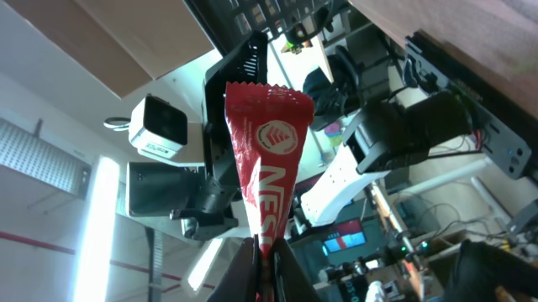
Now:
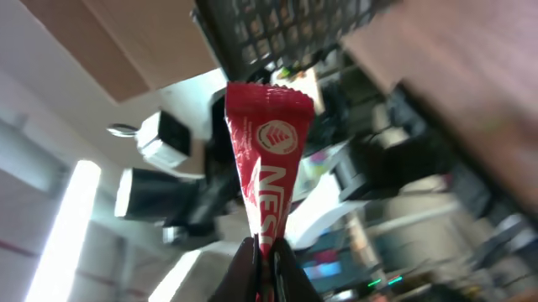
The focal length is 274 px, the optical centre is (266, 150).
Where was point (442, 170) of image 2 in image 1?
[471, 129]
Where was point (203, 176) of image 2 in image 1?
[204, 164]
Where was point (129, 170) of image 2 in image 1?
[127, 165]
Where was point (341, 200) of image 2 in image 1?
[360, 172]
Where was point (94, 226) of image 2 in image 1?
[123, 220]
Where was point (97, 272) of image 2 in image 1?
[133, 261]
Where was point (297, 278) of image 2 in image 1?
on the gripper
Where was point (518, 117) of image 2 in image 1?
out of view
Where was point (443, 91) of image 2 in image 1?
[466, 36]
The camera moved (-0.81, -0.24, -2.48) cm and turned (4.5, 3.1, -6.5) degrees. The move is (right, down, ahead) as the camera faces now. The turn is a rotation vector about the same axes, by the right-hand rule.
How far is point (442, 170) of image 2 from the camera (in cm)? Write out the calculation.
In image 1: (471, 129)
Lens distortion: small
Corrected for the turn = (471, 129) rotated by (-4.5, -3.1, 6.5) degrees = (449, 173)
Parallax in x = 449 - 442 = 7 px, too small to triangulate
Depth: about 36.8 cm
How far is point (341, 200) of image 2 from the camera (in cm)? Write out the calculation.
In image 1: (360, 172)
Lens distortion: small
Corrected for the turn = (360, 172) rotated by (-4.5, -3.1, 6.5) degrees = (340, 203)
Parallax in y = 203 - 200 = 3 px, too small to triangulate
Depth: about 38.4 cm
